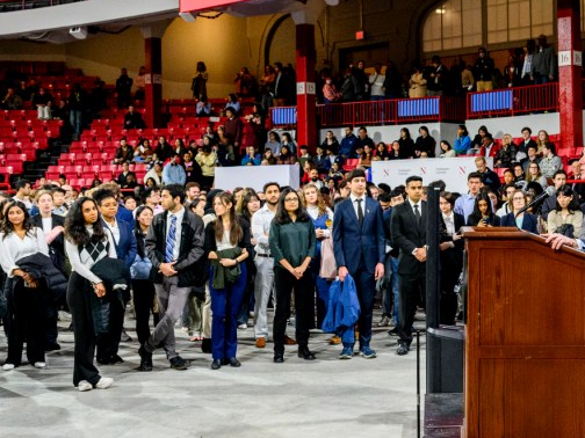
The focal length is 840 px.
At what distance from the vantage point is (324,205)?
866cm

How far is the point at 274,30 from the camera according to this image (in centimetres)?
2556

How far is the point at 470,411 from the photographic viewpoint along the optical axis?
3.37 metres

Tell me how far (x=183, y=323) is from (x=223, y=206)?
7.25 ft

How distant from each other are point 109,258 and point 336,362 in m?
2.11

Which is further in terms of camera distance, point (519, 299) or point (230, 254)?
point (230, 254)

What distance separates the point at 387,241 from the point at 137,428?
3.98m

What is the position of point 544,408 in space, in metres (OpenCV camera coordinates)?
(1.01, 0.76, 3.36)

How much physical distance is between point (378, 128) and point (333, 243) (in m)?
11.0

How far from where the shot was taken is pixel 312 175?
513 inches

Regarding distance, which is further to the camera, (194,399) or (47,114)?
(47,114)

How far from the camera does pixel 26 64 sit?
86.1ft

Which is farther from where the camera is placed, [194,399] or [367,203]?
[367,203]

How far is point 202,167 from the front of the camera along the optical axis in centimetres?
1681

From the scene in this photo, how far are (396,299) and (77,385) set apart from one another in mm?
3358

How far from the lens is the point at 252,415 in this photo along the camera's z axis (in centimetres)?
537

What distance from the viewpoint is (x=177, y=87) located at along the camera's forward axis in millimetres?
25964

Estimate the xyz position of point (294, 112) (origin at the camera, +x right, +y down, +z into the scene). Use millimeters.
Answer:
(41, -2425, 19214)

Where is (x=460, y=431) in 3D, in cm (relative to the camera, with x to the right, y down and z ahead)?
(86, 109, 431)

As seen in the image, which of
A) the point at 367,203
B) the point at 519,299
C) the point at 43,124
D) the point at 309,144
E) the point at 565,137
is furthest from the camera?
the point at 43,124

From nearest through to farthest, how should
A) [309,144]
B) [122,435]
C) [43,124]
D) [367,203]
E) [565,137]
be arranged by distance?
[122,435] → [367,203] → [565,137] → [309,144] → [43,124]

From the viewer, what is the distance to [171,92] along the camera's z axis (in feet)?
84.9

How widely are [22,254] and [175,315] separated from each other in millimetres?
1361
